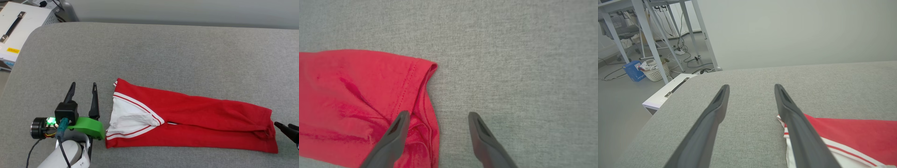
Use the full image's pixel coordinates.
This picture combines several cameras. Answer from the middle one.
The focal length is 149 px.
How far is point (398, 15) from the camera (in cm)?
15.3
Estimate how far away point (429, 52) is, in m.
0.14
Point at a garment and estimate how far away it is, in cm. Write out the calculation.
Position in the image: (330, 93)
Edge pixels: (330, 163), (350, 49)
Apparent size = sqrt((350 - 330)^2 + (163 - 49)^2) = 116 px
Real size: about 13.4 cm
Distance from the camera = focal length * real size / apparent size = 149 * 13.4 / 116 = 17.2 cm
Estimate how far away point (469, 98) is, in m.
0.13
